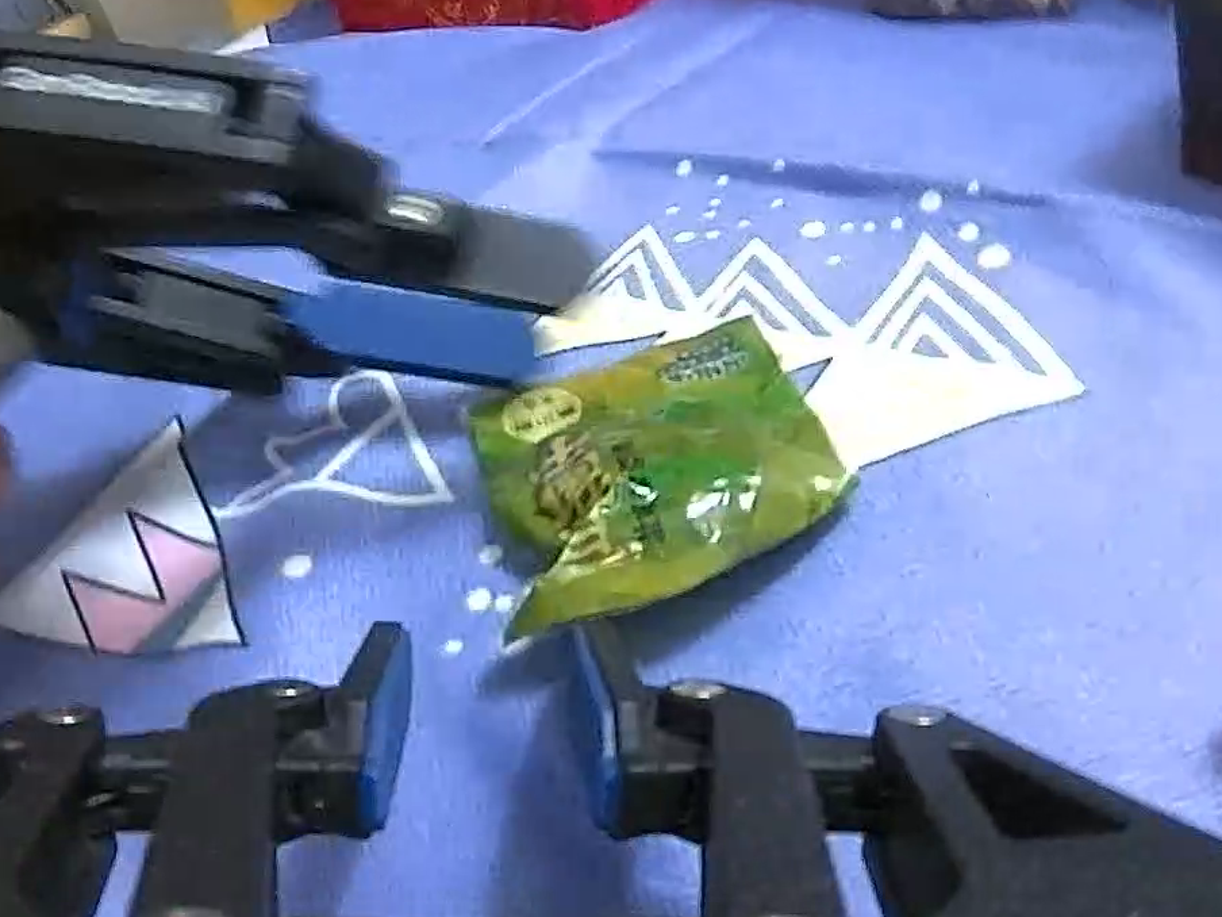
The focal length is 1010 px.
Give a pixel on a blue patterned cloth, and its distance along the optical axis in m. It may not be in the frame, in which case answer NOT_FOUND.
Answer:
(1122, 487), 0.157m
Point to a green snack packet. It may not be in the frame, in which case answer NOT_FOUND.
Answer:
(649, 474)
